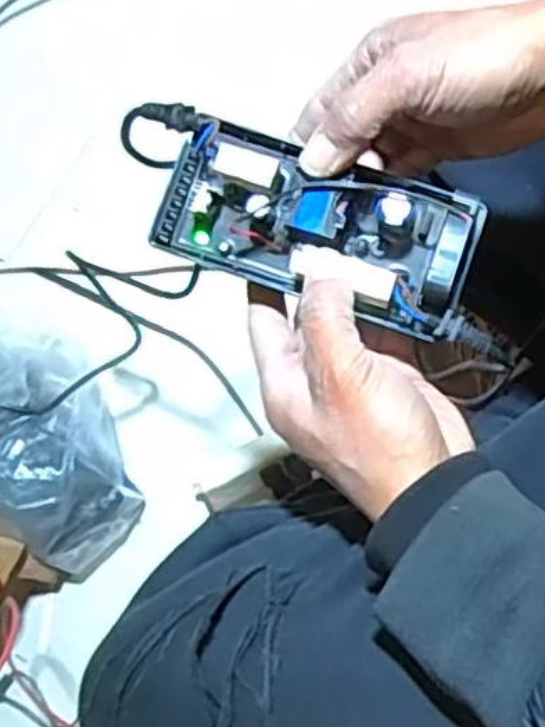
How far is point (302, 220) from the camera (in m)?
0.391
